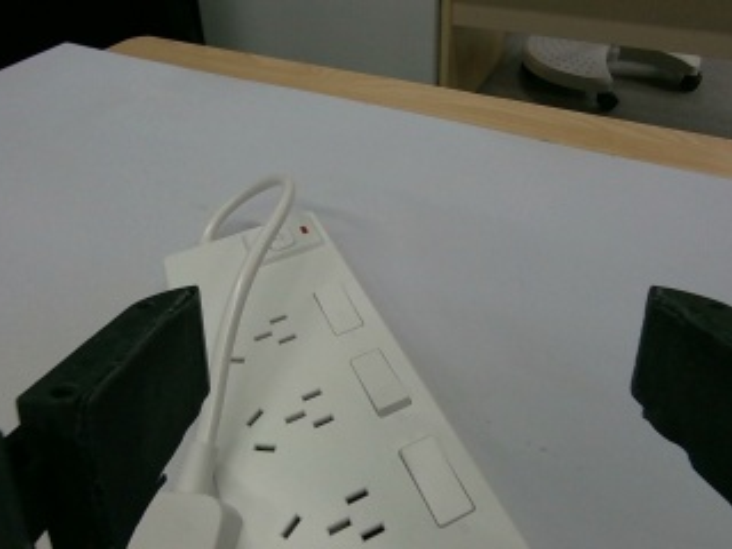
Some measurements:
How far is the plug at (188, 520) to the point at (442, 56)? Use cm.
Around 149.5 cm.
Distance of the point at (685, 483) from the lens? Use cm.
Around 18.6 cm.
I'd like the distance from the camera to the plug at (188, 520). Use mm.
Around 149 mm.
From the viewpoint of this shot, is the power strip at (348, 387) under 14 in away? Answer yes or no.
Yes.
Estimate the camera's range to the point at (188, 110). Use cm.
Around 43.6 cm.
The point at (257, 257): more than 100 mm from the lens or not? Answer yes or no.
Yes.
